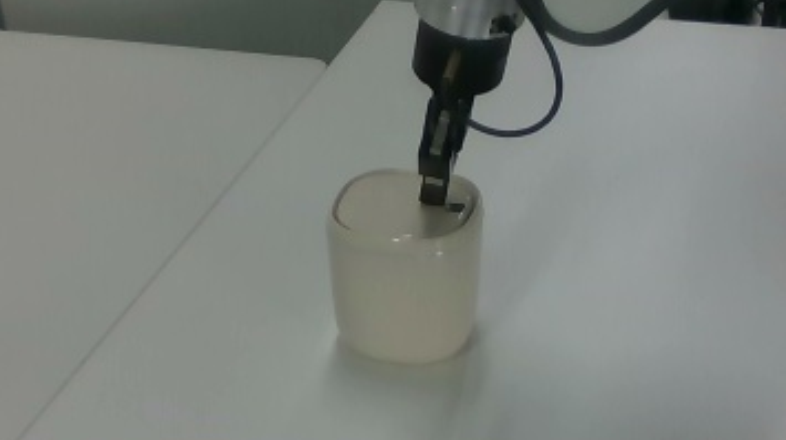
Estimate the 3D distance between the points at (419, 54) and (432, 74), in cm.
2.0
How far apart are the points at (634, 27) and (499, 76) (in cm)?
17.8
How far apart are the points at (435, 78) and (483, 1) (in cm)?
8.2
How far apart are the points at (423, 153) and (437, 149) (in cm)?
1.1
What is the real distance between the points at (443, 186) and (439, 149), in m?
0.09
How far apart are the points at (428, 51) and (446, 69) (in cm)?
2.0
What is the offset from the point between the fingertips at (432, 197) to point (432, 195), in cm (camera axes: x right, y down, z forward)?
-0.2, 0.0, -1.7
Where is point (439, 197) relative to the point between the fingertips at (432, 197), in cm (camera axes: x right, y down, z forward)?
0.4, 0.2, -1.9
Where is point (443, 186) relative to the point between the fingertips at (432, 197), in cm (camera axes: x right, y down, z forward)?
0.8, -0.7, -2.0
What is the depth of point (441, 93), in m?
1.07
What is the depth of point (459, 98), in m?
1.07
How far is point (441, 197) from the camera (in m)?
1.17
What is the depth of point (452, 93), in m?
1.06
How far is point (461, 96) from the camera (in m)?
1.07
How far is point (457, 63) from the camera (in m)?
1.05
